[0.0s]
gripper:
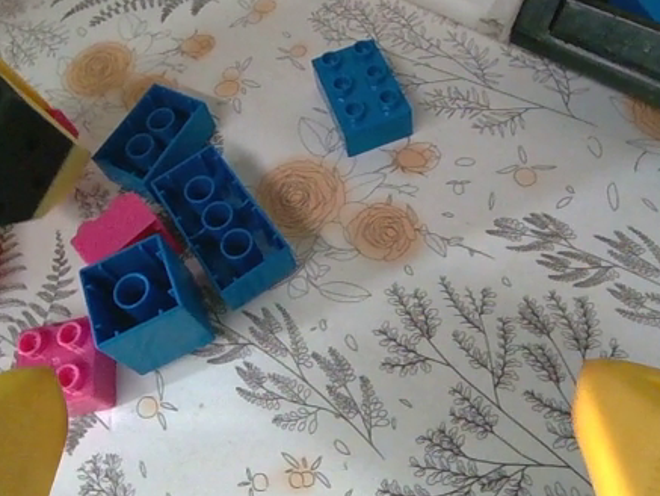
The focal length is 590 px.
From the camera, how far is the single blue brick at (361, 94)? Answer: approx. 26.5 cm
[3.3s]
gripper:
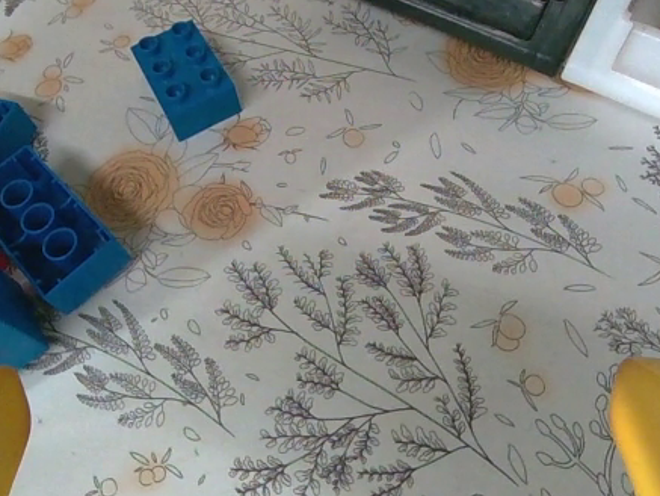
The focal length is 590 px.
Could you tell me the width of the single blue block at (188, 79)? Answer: approx. 3.1 cm
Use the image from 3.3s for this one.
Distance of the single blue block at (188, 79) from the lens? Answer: approx. 25.6 cm
